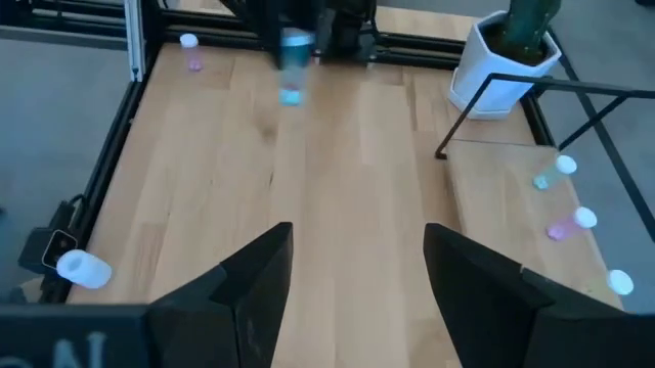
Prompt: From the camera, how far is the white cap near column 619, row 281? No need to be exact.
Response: 38 cm

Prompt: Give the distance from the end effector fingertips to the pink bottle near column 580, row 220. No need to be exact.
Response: 44 cm

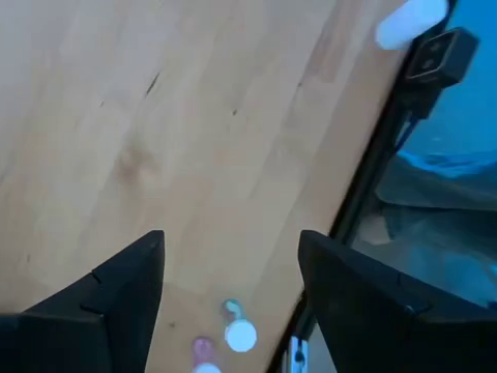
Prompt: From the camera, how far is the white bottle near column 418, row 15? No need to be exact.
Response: 30 cm

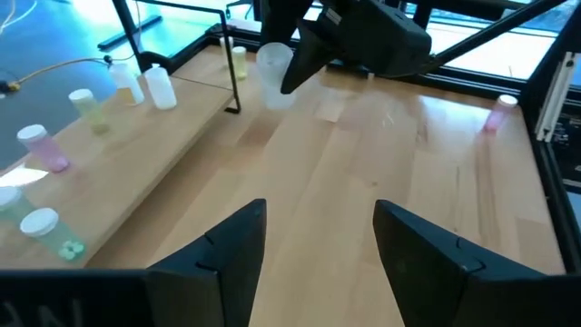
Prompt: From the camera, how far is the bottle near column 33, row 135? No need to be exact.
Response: 34 cm

